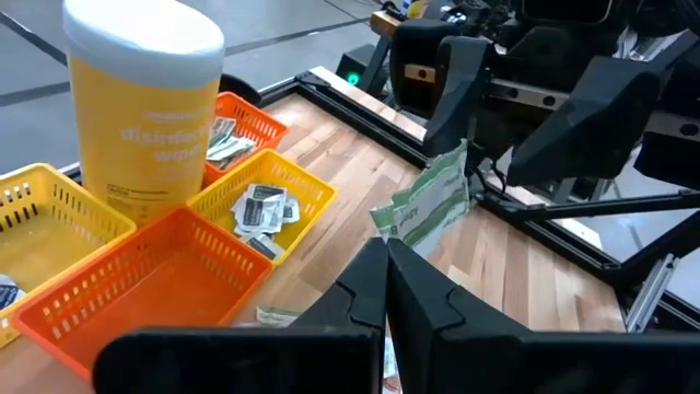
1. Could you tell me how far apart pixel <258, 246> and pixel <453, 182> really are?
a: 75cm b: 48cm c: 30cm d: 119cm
c
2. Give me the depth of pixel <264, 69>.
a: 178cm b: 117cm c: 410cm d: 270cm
d
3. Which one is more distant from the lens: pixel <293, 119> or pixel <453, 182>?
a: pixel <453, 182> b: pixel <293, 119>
b
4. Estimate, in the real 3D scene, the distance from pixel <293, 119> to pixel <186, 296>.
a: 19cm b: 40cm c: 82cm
b
